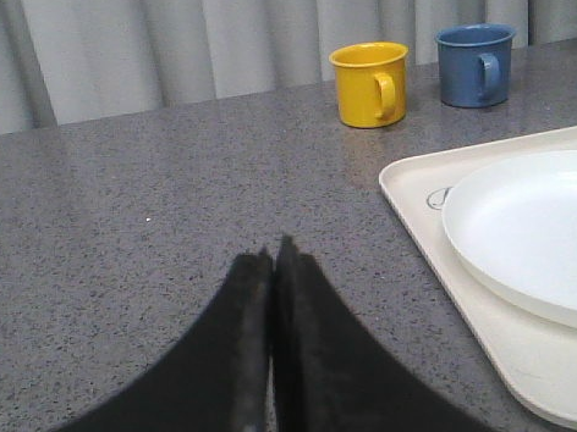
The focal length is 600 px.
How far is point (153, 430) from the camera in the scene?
0.208 ft

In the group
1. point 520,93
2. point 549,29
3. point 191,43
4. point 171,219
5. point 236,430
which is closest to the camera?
point 236,430

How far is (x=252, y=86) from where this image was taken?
74.5cm

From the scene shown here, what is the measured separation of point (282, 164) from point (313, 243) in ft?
0.464

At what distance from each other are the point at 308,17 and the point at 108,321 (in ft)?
1.587

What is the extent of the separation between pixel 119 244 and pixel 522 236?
0.286 meters

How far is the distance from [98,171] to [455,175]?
33.8 centimetres

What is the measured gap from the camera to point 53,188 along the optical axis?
56.6 cm

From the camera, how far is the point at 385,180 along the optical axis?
474 mm

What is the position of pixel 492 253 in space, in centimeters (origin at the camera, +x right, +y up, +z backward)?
(12.8, -2.3, -38.5)

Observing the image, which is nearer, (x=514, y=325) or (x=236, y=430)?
(x=236, y=430)

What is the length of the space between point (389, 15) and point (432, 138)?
260mm

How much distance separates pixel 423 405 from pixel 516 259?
1.083ft

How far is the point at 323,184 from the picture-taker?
500 mm

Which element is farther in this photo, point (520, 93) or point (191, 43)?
point (191, 43)

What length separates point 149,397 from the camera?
0.231 feet

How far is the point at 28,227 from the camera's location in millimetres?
502

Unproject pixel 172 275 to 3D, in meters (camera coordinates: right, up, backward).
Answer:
(-0.078, -0.040, -0.411)

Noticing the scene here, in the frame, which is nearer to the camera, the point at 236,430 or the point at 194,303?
the point at 236,430

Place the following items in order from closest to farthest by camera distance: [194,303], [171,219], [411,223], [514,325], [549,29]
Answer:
[514,325] < [194,303] < [411,223] < [171,219] < [549,29]

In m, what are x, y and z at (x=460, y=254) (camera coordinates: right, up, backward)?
(0.101, -0.022, -0.359)

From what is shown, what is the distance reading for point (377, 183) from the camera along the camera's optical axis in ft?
1.607

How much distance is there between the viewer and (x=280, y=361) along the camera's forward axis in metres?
0.103
